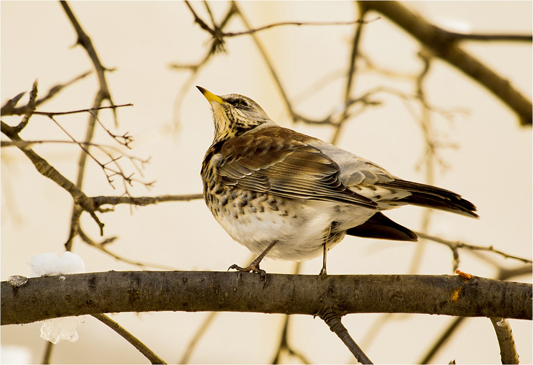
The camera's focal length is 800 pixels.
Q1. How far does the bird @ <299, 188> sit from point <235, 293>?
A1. About 9.6 cm.

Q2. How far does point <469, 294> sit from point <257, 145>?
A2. About 21.2 cm.

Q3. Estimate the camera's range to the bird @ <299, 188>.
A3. About 55.7 cm.

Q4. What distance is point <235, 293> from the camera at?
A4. About 50.2 cm.

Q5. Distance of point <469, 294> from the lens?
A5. About 48.9 cm.

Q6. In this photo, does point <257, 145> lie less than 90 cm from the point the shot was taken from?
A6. Yes.

